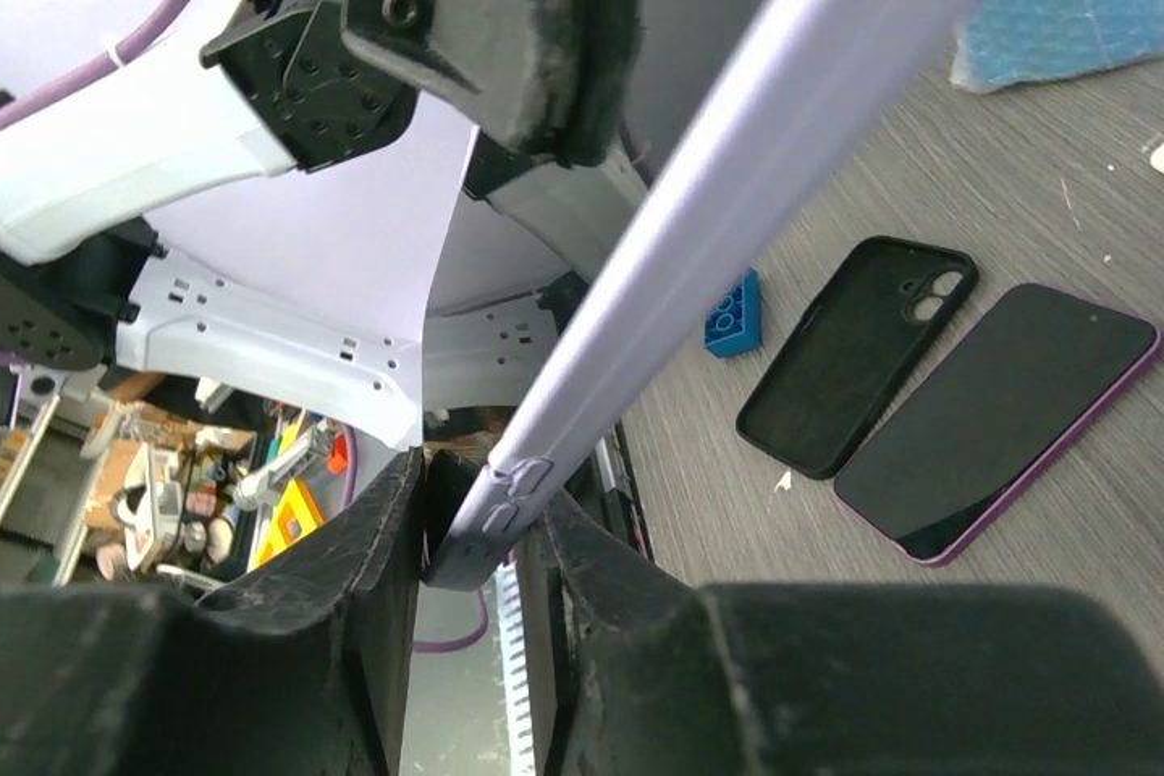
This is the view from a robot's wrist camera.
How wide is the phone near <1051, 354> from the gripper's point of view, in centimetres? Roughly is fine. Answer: 7 cm
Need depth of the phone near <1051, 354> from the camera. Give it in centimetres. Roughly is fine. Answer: 33 cm
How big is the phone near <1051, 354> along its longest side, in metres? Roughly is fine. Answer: 0.14 m
